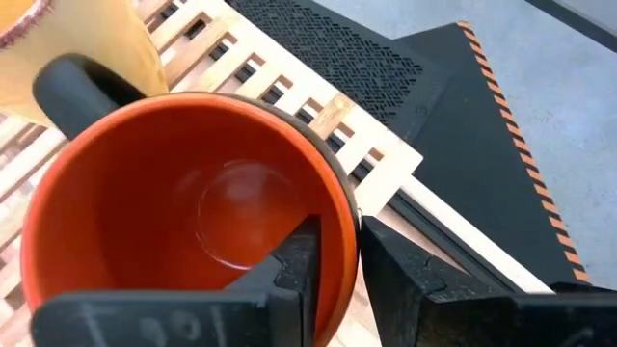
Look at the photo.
nearest pick (the spot at column 87, row 131, the spot at column 502, row 182) - the spot at column 87, row 131
depth order the spot at column 280, row 164 vs the spot at column 468, row 139 - farther - the spot at column 468, row 139
estimated 3D distance, the spot at column 468, row 139 to the spot at column 420, row 264 - 126.5 cm
larger camera distance the spot at column 299, row 36 or the spot at column 420, row 264 - the spot at column 299, row 36
